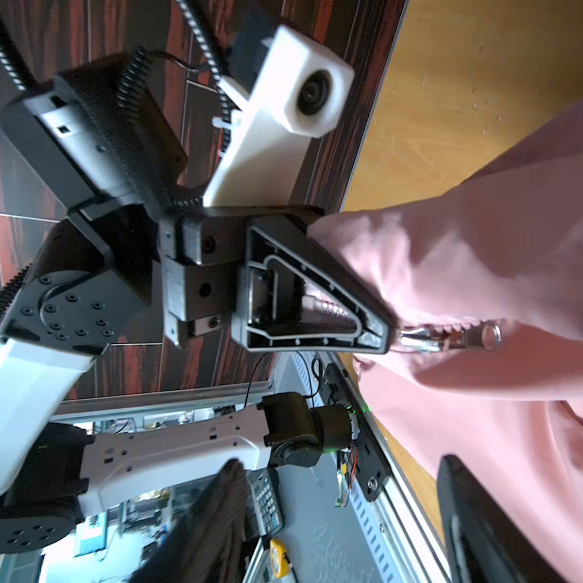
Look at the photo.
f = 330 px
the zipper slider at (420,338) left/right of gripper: right
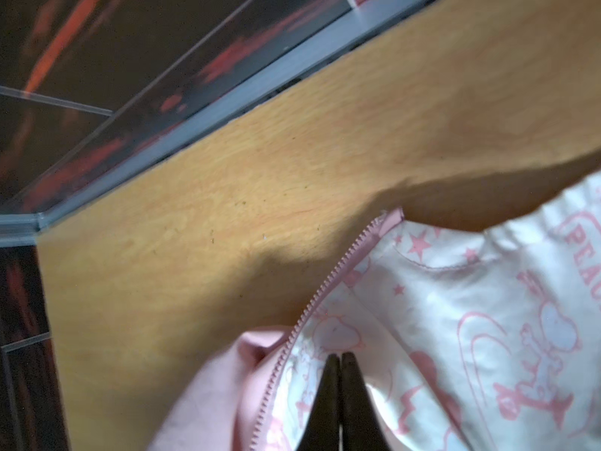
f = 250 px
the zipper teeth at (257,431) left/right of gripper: left
